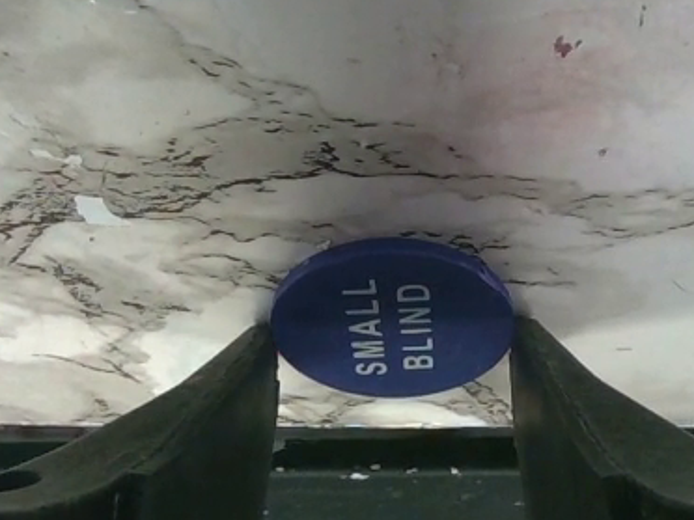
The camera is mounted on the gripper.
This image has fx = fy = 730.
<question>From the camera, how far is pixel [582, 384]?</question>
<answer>About 10.2 cm</answer>
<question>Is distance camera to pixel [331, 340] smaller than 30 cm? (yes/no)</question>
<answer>Yes</answer>
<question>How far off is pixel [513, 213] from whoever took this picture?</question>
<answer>About 12.3 cm</answer>
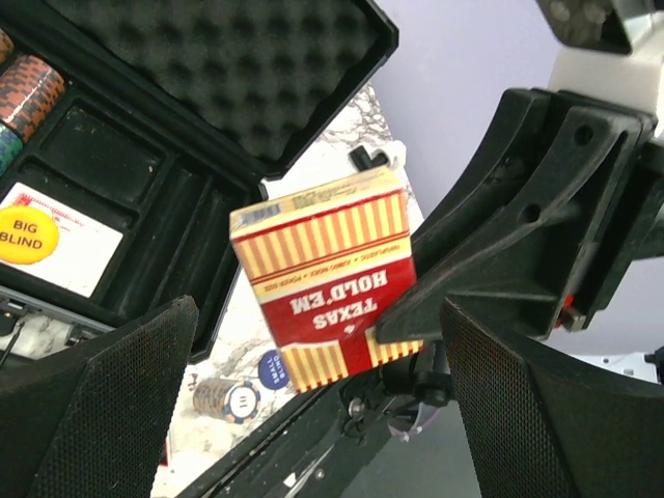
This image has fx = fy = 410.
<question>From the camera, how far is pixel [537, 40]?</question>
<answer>About 60.1 cm</answer>
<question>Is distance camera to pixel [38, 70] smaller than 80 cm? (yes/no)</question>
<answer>Yes</answer>
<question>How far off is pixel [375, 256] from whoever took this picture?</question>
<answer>About 16.1 cm</answer>
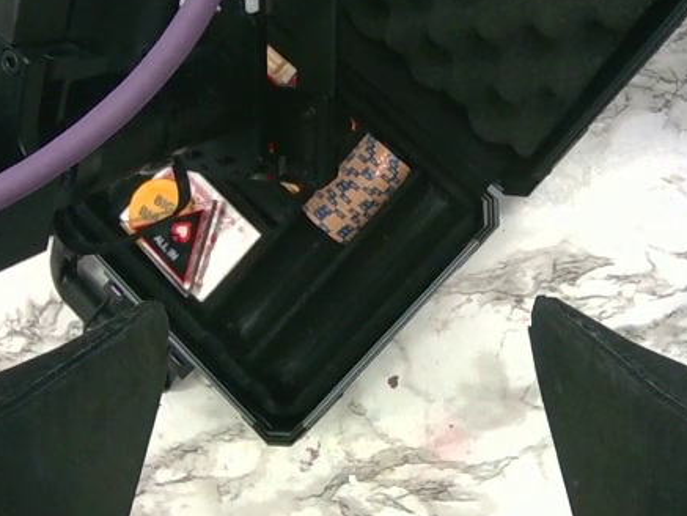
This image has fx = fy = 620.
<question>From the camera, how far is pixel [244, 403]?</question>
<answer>About 41.3 cm</answer>
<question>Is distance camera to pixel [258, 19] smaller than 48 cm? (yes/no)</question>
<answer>Yes</answer>
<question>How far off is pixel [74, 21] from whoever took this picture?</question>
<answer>About 18.7 cm</answer>
